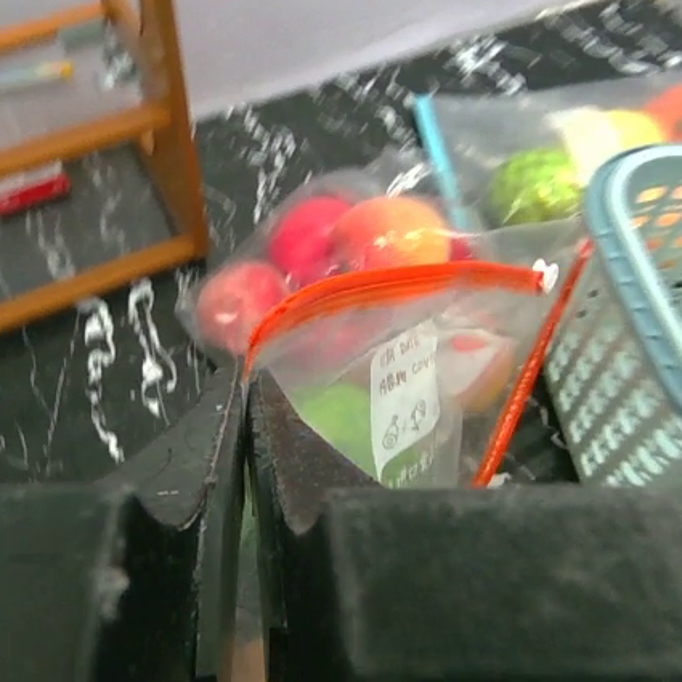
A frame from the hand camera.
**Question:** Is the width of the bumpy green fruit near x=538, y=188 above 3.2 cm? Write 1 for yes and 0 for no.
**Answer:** 1

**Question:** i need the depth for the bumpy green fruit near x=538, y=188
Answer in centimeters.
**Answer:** 46.5 cm

